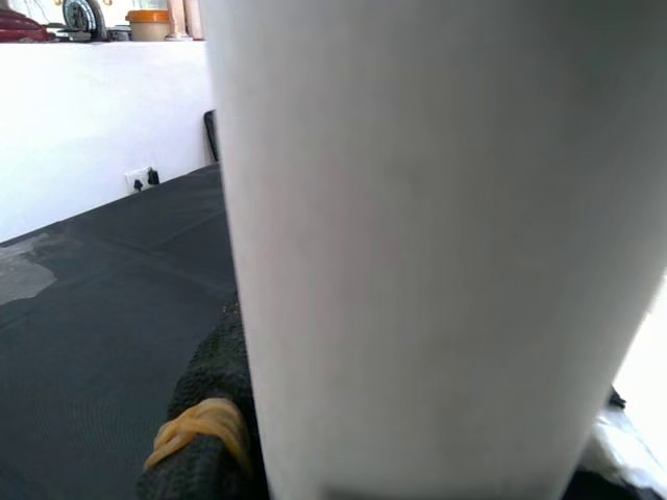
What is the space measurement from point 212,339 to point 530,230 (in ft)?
0.171

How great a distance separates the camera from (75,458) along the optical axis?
226 mm

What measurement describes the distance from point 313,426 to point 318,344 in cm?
1.5

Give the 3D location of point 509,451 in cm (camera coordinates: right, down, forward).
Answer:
(2.5, 3.0, 6.1)

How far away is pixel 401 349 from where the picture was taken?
0.175 feet

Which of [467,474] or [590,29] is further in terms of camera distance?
[467,474]

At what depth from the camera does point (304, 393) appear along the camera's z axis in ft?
0.199

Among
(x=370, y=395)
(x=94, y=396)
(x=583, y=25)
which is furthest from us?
(x=94, y=396)

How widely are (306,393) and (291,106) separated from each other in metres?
0.039

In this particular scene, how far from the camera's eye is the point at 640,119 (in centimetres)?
4.1

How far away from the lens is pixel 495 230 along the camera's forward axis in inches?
1.79

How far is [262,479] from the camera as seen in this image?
6.7cm

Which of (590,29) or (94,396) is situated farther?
(94,396)

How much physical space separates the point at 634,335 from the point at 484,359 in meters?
0.026

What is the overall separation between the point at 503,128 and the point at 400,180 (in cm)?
1.1

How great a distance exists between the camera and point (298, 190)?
0.049 metres

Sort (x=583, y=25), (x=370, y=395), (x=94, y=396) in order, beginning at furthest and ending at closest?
(x=94, y=396) > (x=370, y=395) > (x=583, y=25)

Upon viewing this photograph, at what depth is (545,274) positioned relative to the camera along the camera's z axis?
4.8cm

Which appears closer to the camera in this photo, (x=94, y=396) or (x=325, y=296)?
(x=325, y=296)

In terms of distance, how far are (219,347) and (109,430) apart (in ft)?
0.744

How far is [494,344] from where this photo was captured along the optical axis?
52mm

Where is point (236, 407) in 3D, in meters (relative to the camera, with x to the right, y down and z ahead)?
(-0.016, 0.025, 0.065)

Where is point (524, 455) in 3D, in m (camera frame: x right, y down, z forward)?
(0.028, 0.031, 0.062)
